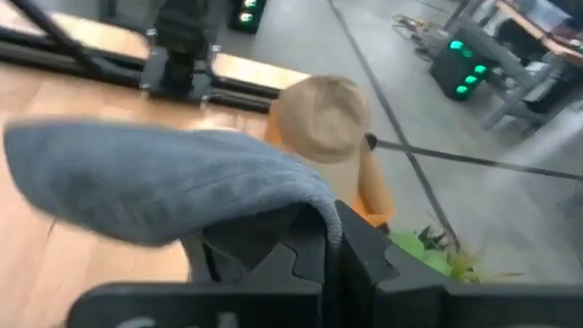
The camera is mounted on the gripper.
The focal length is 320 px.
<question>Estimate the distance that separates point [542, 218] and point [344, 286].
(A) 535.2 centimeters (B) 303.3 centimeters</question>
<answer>(B) 303.3 centimeters</answer>
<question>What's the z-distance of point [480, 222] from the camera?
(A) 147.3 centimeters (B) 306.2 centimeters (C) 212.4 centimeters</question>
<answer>(C) 212.4 centimeters</answer>
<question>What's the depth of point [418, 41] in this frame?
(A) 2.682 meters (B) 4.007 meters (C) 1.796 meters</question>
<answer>(B) 4.007 meters</answer>
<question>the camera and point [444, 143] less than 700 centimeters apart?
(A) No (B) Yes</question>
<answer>(B) Yes</answer>
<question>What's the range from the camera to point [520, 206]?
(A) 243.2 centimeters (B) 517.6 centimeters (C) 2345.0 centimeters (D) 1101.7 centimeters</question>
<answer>(A) 243.2 centimeters</answer>
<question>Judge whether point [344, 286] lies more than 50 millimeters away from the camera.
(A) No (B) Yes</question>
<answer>(B) Yes</answer>
